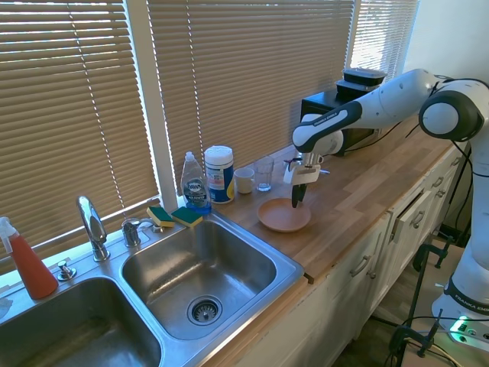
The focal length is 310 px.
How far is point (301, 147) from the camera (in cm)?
96.7
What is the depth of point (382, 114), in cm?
80.5
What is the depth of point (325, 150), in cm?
99.7
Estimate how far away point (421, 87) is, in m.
0.719
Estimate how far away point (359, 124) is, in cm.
84.5
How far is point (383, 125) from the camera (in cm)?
84.1
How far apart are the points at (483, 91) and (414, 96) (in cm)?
13.2
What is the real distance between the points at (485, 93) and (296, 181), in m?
0.576
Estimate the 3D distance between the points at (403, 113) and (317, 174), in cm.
46.0
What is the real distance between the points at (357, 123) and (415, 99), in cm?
15.2
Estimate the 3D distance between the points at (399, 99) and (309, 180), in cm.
47.3
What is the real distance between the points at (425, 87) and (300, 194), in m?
0.569
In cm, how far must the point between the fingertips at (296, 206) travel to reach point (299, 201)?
2.3
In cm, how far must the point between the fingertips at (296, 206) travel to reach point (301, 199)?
3.1
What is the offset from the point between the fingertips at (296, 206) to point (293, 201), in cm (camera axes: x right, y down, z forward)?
-1.2, -1.9, -2.2
